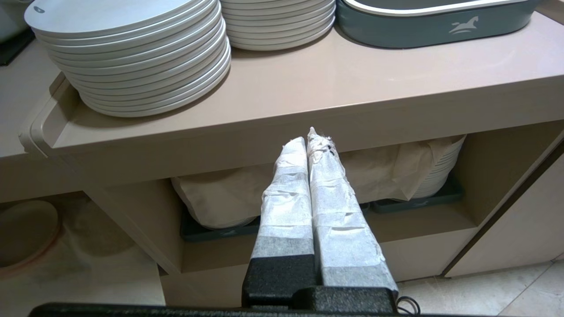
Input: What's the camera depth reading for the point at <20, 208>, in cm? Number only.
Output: 80
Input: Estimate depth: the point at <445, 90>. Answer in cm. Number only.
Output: 39
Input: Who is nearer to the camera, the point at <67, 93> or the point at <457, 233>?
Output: point at <67, 93>
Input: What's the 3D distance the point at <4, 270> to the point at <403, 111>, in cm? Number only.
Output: 96
